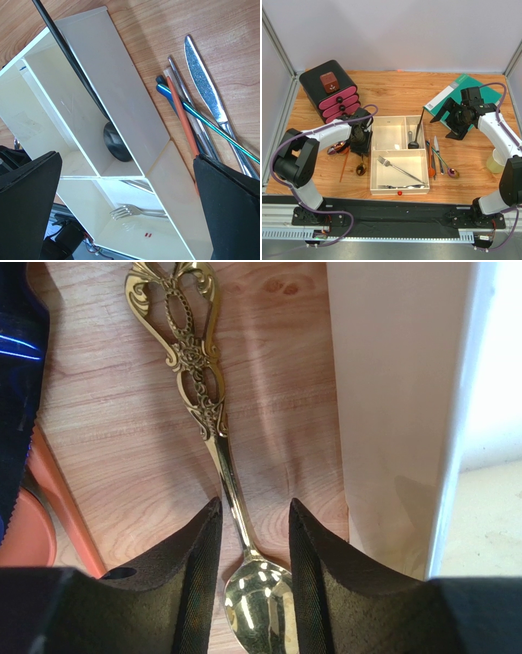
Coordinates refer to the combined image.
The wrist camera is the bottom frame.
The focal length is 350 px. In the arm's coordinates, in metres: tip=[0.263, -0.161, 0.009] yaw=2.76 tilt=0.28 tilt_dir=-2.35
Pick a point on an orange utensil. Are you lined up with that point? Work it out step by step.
Orange utensil: at (59, 499)
Spot straight below the gripper: (253, 499)
Offset right in the image ≈ -0.077 m
Offset up in the image ≈ 0.011 m
Image right, in the arm's axes = (cos(yaw), sin(yaw)) = (cos(2.76), sin(2.76)) = (-0.928, 0.372)
Image up, in the arm's axes = (-sin(yaw), cos(yaw)) = (-0.372, -0.928)
Move = offset right * image right + offset up * image up = -0.077 * (-0.928, 0.372) + 0.011 * (-0.372, -0.928) = (0.067, -0.039) m
New position = tip + move = (0.263, -0.161) + (0.067, -0.039) = (0.330, -0.200) m
Distance to move = sqrt(0.067^2 + (-0.039)^2) = 0.078 m
Lined up (within 0.02 m)? 0.078 >= 0.02, so no
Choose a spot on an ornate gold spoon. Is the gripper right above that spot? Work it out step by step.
Ornate gold spoon: at (198, 376)
Spot straight below the gripper: (253, 499)
Offset right in the image ≈ -0.019 m
Offset up in the image ≈ 0.057 m
Image right, in the arm's axes = (cos(yaw), sin(yaw)) = (cos(2.76), sin(2.76)) = (-0.928, 0.372)
Image up, in the arm's axes = (-sin(yaw), cos(yaw)) = (-0.372, -0.928)
Move = offset right * image right + offset up * image up = -0.019 * (-0.928, 0.372) + 0.057 * (-0.372, -0.928) = (-0.004, -0.060) m
New position = tip + move = (0.263, -0.161) + (-0.004, -0.060) = (0.259, -0.221) m
Distance to move = sqrt((-0.004)^2 + (-0.060)^2) = 0.060 m
Lined up (within 0.02 m)? 0.060 >= 0.02, so no
